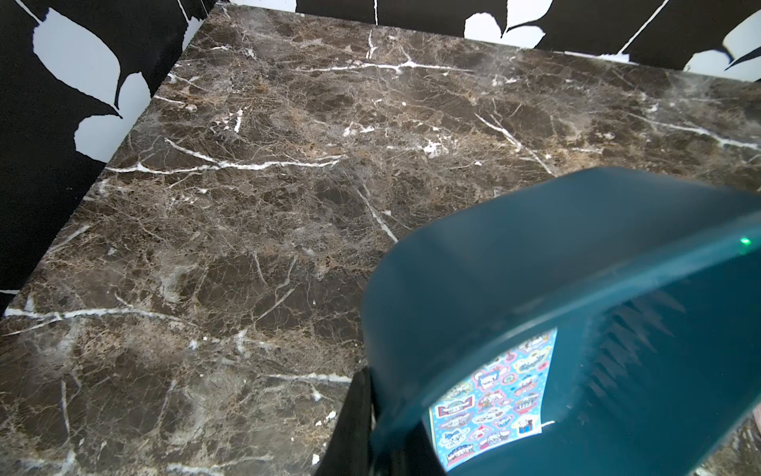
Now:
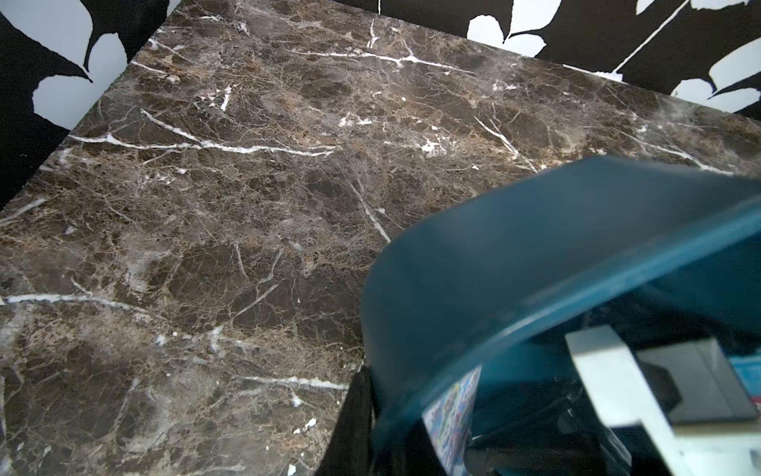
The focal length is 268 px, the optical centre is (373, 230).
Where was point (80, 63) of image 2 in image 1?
[111, 103]
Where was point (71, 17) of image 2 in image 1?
[99, 62]
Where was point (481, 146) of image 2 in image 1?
[483, 142]
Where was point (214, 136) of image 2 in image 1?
[229, 156]
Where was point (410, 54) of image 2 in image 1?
[408, 59]
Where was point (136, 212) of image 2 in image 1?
[165, 231]
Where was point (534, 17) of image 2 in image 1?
[530, 8]
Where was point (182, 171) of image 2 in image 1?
[203, 191]
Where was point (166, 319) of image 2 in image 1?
[197, 325]
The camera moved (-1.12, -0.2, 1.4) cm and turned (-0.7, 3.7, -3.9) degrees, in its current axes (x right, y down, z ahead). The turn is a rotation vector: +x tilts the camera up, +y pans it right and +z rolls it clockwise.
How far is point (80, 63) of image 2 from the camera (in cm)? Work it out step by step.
Same point in image 1: (111, 103)
Lens distortion: small, but non-square pixels can throw off triangulation
Estimated depth ~ 30.8 cm
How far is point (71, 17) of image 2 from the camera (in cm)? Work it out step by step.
Same point in image 1: (99, 62)
Lens distortion: small, but non-square pixels can throw off triangulation
Estimated depth ~ 29.2 cm
